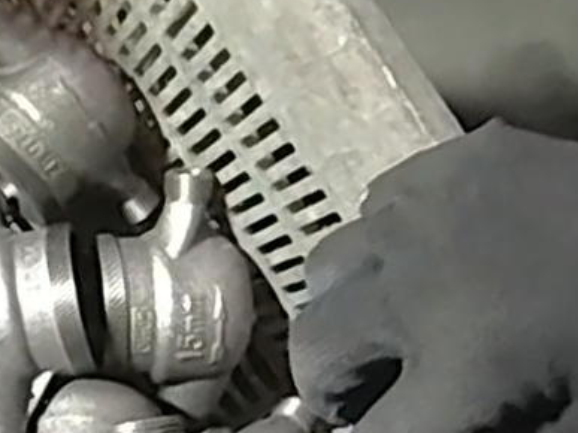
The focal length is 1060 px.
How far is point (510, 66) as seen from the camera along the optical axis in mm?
1047

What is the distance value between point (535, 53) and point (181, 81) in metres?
0.609

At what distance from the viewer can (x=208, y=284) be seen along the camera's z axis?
54.3 centimetres

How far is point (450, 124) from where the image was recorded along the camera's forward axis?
0.402m

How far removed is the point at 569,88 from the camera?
1.036 meters

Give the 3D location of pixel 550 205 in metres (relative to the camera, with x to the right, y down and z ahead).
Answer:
(0.063, -0.003, 0.257)

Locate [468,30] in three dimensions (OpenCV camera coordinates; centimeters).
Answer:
(17.9, -18.5, 106.8)

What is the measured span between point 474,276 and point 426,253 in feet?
0.054

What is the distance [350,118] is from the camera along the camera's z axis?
1.413 ft

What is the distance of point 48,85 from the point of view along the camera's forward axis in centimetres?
52.7

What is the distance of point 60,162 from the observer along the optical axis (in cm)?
53.3

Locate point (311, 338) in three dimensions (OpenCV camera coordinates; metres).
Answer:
(0.006, 0.032, 0.272)

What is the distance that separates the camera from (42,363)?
1.674ft

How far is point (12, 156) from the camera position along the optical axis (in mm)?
522

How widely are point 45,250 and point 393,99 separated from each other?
203 mm
